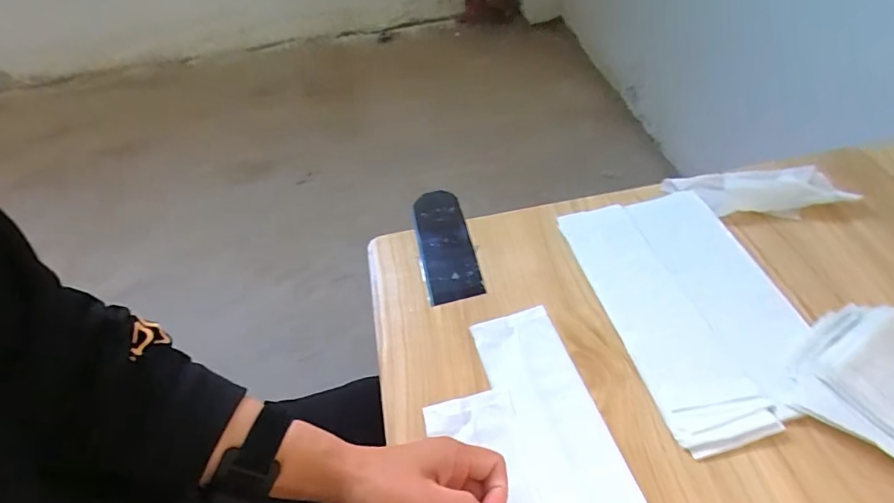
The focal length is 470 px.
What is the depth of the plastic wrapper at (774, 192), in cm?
53.8
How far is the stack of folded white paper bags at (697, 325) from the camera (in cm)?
46.0
